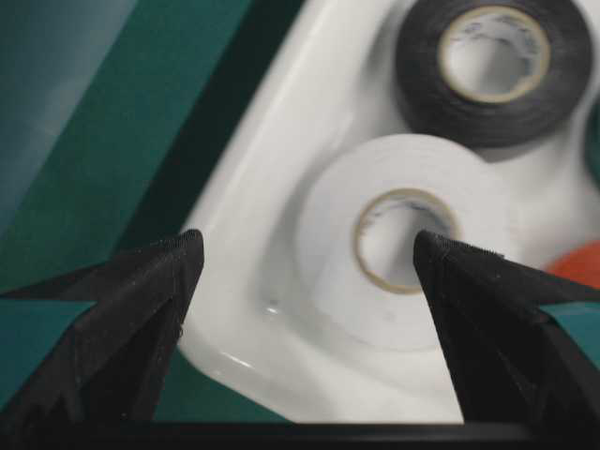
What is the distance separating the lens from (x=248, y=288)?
0.221m

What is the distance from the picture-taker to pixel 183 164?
0.234m

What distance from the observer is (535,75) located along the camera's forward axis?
204mm

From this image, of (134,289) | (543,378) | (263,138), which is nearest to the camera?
(543,378)

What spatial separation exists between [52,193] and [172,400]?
0.095 metres

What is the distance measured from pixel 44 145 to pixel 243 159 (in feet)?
0.330

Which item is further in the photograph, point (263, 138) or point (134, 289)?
point (263, 138)

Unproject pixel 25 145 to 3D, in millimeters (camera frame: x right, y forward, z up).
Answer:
(-108, 244, 31)

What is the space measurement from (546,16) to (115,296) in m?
0.176

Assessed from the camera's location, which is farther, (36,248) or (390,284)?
(36,248)

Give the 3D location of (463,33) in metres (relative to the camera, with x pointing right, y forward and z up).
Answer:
(0.063, 0.215, 0.068)

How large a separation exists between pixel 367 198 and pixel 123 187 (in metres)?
0.098

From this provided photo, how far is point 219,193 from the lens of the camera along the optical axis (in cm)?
18.7

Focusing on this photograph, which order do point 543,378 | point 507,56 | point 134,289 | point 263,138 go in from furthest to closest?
point 507,56 → point 263,138 → point 134,289 → point 543,378

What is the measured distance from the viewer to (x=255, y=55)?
0.239 meters

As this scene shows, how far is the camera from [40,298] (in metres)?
0.109

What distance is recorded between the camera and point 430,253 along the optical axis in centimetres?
14.8

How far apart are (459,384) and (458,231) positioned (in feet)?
0.252

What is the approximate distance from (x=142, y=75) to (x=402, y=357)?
15.1cm

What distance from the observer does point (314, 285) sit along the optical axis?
20.1cm

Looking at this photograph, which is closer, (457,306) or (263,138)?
(457,306)

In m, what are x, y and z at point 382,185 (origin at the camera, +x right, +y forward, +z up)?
(0.031, 0.204, 0.012)

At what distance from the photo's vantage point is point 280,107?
198 mm
